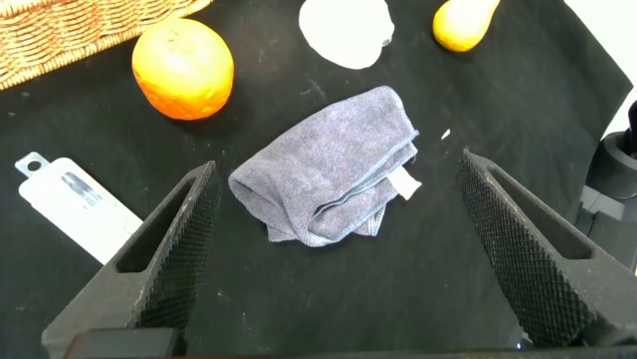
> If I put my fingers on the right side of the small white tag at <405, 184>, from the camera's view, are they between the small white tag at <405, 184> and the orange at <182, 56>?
no
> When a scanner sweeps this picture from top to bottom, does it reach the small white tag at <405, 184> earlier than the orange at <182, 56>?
no
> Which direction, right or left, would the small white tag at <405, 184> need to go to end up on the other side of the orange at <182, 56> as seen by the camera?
left
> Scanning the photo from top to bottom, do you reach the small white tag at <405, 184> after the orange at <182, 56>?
yes
